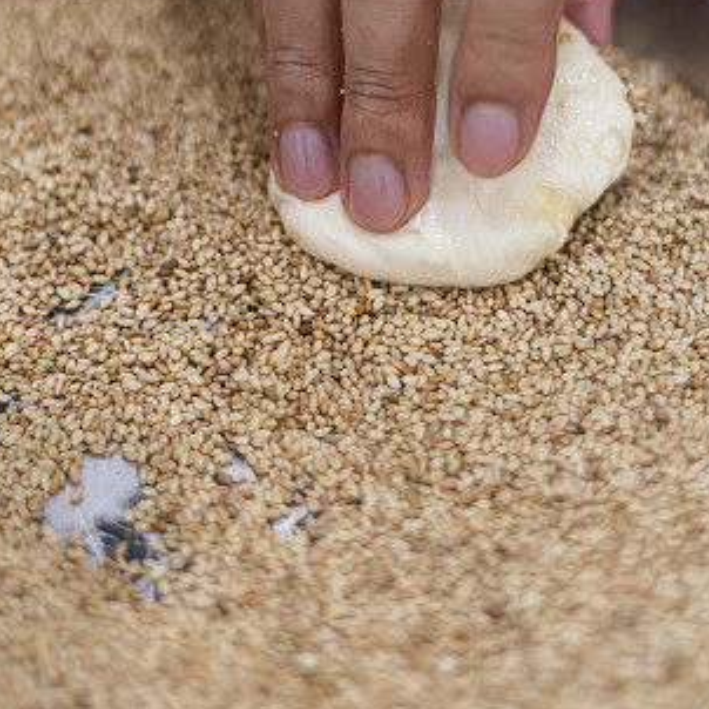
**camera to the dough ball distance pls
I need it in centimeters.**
Around 37.5 cm.

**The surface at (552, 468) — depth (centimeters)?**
Around 35.3 cm.

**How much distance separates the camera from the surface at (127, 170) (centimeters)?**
Around 40.5 cm.

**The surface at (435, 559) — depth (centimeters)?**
Around 34.2 cm.

